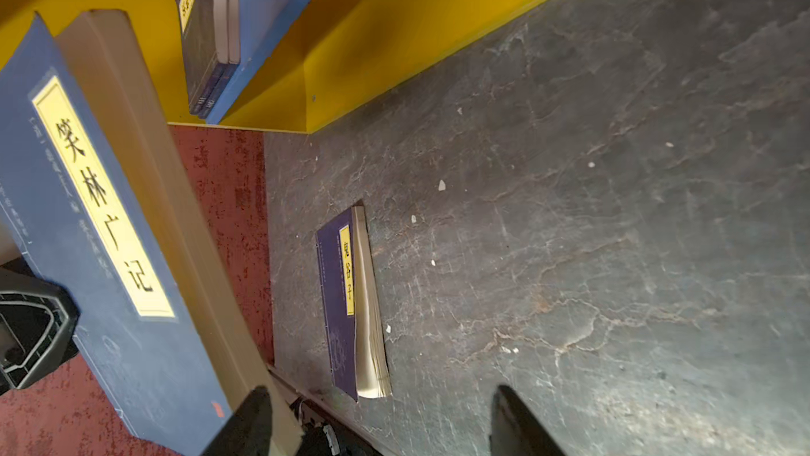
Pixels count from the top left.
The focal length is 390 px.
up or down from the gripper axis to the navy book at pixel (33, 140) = up
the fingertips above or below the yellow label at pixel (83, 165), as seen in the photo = below
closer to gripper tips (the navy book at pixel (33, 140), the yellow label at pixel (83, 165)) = the yellow label
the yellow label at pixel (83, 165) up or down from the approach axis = up
